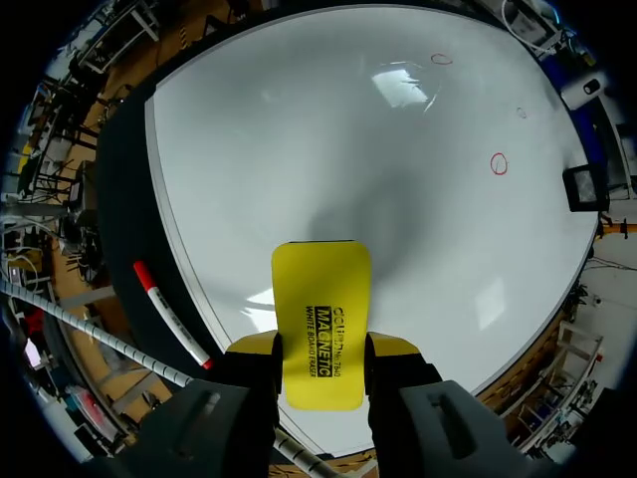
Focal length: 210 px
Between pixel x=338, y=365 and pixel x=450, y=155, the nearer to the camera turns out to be pixel x=338, y=365.
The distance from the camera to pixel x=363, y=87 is 6.4 inches.
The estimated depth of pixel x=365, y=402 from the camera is 6.8 inches.
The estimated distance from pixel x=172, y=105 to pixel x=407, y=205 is 11.3 inches.
